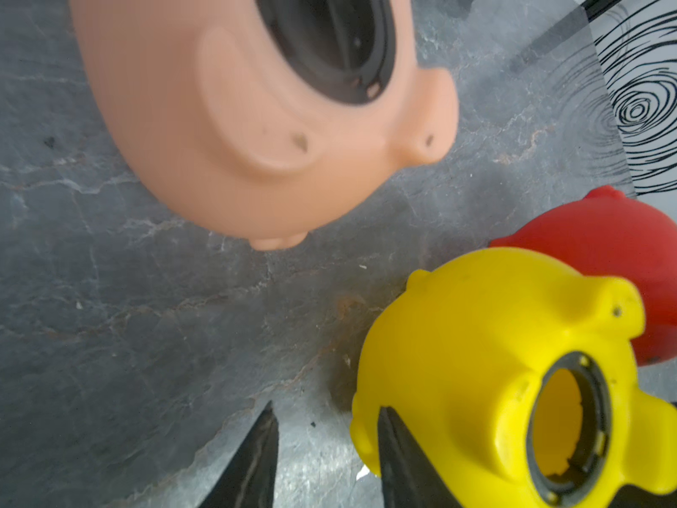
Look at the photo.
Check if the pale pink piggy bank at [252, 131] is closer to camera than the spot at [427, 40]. Yes
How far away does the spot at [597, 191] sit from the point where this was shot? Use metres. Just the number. 0.215
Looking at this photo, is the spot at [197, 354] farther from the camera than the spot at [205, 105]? Yes
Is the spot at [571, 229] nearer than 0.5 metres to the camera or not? Yes
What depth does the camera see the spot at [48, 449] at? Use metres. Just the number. 0.093
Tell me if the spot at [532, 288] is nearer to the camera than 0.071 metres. No
